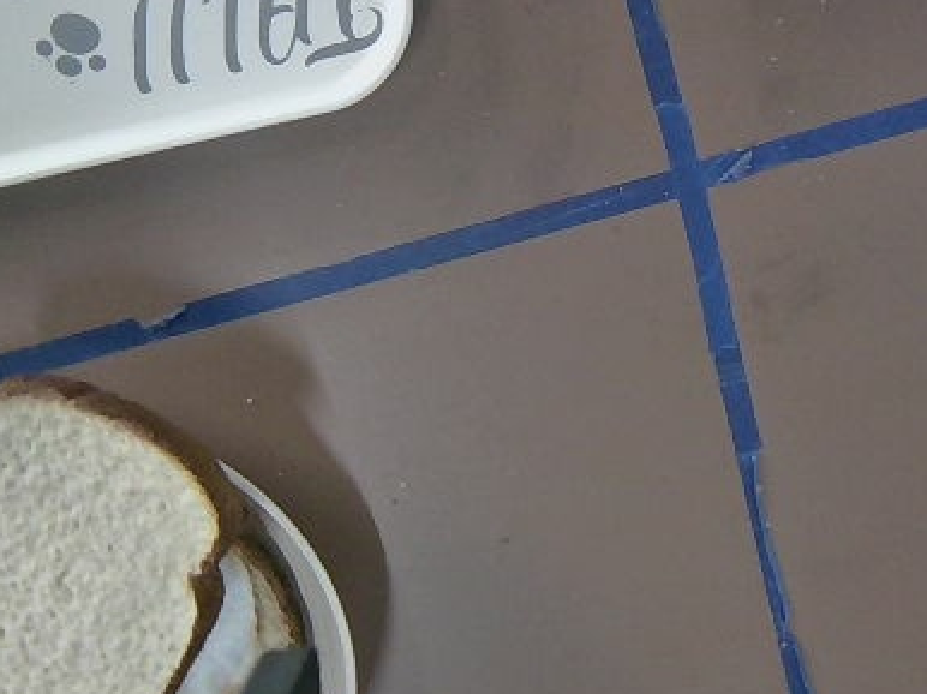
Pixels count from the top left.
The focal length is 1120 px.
The bread at pixel x=42, y=601 lies roughly 26.1 cm from the fingertips.
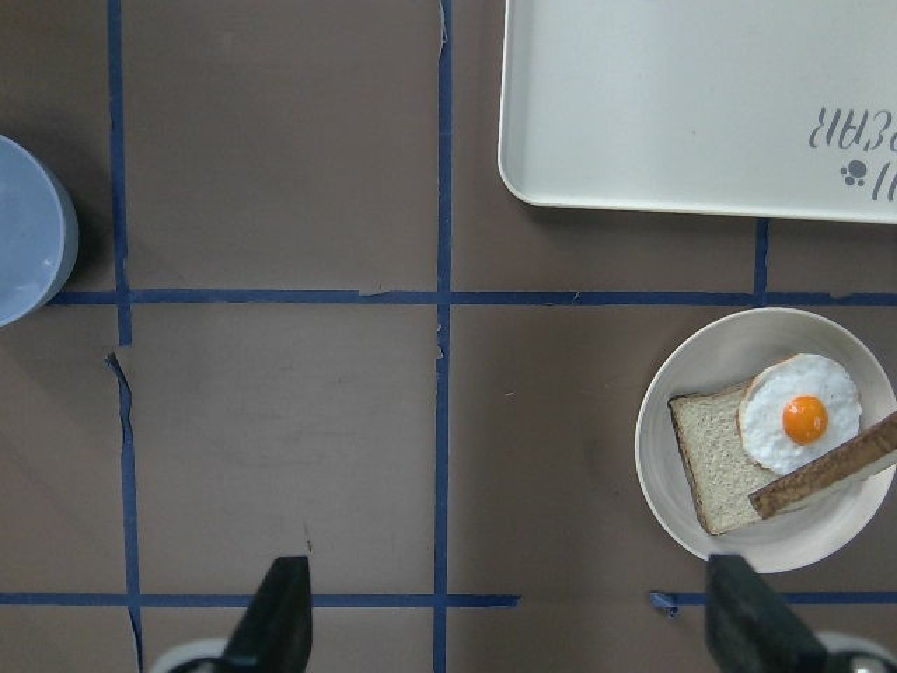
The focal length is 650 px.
The plate at pixel x=723, y=354 lies roughly 38.2 cm from the fingertips.
